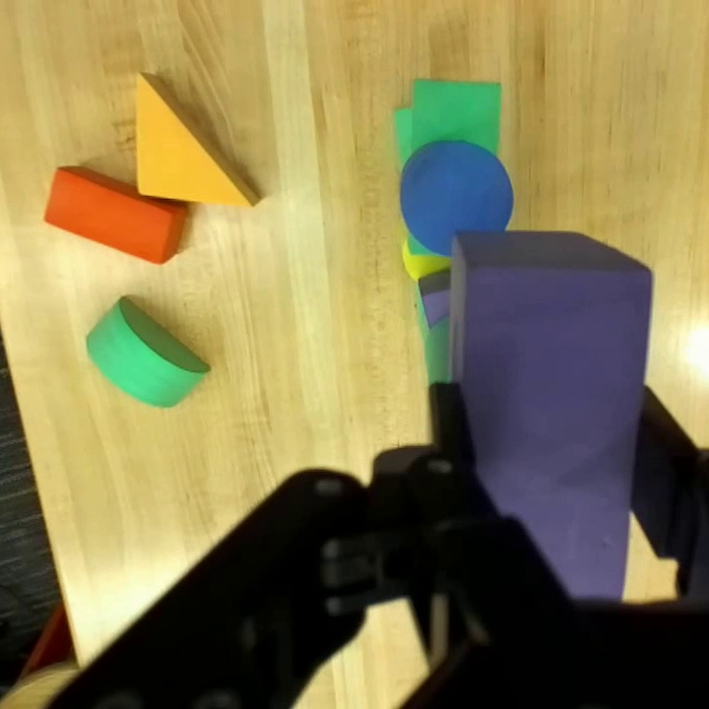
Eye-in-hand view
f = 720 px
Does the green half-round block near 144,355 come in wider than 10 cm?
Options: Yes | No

No

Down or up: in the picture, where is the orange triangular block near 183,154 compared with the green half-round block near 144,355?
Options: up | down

up

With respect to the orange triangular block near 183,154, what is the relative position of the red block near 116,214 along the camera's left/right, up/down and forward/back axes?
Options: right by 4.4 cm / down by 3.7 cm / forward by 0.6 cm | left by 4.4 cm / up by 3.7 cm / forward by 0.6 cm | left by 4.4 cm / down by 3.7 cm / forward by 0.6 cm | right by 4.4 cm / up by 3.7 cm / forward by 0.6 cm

left by 4.4 cm / down by 3.7 cm / forward by 0.6 cm

